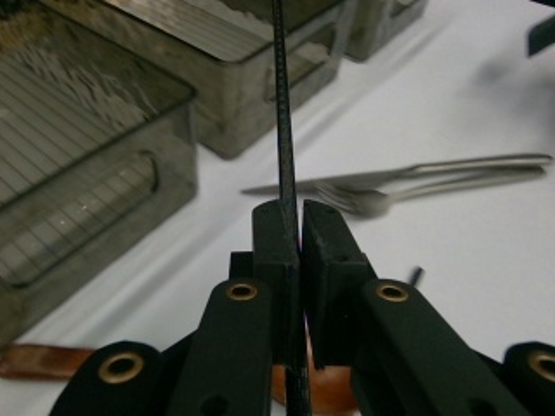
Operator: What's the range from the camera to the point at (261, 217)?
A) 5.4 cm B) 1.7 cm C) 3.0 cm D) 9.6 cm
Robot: D)
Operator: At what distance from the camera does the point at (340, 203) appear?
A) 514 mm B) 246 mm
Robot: B)
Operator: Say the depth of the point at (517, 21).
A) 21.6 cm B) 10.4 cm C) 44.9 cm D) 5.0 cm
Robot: C)
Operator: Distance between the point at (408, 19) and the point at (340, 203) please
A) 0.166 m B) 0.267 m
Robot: B)
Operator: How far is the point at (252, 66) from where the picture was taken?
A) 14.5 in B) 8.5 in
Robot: B)
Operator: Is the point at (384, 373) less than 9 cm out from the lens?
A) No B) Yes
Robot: B)
